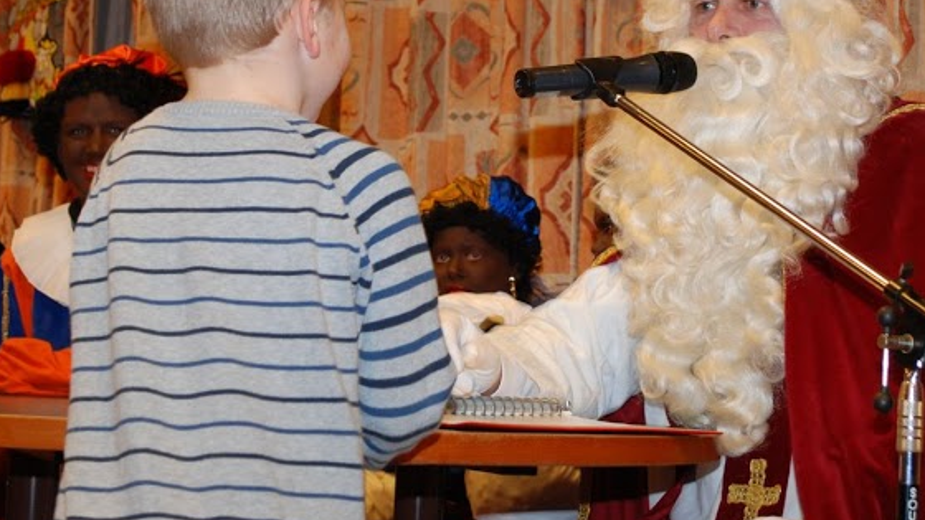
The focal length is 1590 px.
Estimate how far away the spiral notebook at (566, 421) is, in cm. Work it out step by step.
Endpoints: (442, 424), (716, 431)
Physical size ~ 38.3 cm
Size in the image = sqrt((716 - 442)**2 + (431 - 424)**2) = 274 px
Depth = focal length * physical size / size in the image = 1590 * 38.3 / 274 = 222.3 cm
